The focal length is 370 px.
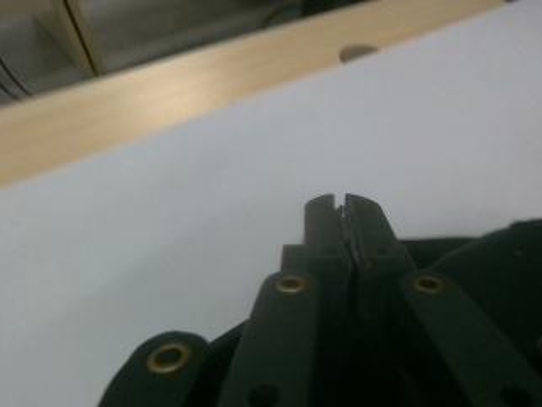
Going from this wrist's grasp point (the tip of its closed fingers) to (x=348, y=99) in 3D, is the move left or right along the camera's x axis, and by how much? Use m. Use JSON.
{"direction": "right", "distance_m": 0.038}

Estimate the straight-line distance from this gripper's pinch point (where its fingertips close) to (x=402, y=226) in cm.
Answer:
10.9

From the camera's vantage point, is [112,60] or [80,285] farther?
[112,60]

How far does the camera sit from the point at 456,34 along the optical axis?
341mm

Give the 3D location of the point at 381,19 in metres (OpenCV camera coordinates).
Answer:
(0.125, -0.206, 0.400)

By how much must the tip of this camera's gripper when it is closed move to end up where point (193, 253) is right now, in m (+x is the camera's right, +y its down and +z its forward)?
(-0.059, 0.019, 0.081)

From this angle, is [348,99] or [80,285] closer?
[80,285]

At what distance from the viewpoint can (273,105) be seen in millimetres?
265

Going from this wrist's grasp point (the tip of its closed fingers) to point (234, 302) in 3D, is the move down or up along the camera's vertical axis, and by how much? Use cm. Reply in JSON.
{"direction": "down", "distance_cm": 4.1}

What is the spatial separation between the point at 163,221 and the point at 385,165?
0.14m

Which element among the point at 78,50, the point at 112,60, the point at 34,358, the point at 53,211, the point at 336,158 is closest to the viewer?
the point at 34,358

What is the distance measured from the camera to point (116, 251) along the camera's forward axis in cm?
19.2

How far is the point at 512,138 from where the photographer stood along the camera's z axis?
253mm

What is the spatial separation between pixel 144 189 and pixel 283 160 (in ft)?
0.28

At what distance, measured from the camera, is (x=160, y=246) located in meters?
0.19

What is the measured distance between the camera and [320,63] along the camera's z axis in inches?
13.40

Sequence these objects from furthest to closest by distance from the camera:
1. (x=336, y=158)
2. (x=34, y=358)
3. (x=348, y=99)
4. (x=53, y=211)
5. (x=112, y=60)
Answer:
(x=112, y=60) → (x=348, y=99) → (x=336, y=158) → (x=53, y=211) → (x=34, y=358)

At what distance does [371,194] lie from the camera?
218mm

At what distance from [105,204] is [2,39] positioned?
5.644 ft

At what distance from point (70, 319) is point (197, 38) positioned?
162.1 cm

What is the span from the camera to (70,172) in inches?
8.83

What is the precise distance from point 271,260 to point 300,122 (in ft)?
0.36

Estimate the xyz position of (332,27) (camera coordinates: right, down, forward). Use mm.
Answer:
(66, -187, 385)

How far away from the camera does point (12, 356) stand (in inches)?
6.35

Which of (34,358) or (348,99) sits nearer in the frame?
(34,358)

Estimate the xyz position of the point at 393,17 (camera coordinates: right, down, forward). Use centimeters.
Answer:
(13.9, -21.0, 40.2)
